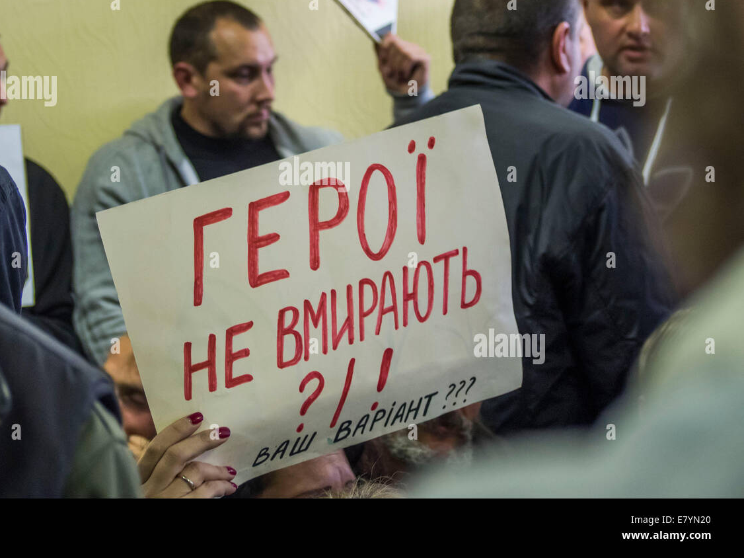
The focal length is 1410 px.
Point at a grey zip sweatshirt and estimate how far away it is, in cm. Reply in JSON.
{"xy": [143, 180], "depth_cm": 204.5}
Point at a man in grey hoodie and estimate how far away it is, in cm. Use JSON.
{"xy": [203, 137], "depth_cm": 206.5}
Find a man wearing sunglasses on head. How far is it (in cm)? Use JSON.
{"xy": [637, 47], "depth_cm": 213.6}
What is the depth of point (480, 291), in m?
2.062
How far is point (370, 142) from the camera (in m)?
2.059
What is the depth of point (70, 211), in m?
2.049
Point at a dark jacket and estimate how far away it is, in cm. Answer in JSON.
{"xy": [564, 246], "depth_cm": 206.0}
